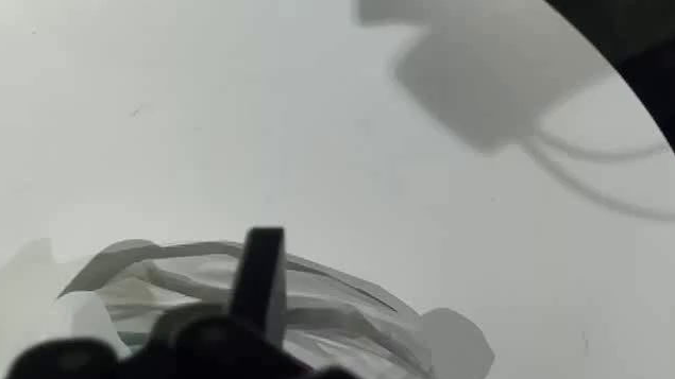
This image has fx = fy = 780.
closer to camera (the surface at <485, 296> vs the surface at <82, 9>) ... the surface at <82, 9>
the surface at <630, 59>-the surface at <352, 297> closer to camera ... the surface at <352, 297>
the surface at <264, 75> z distance from camera ... 44.3 cm
the surface at <214, 126> range from camera ... 45.2 cm
range to the surface at <424, 377> ... 49.4 cm
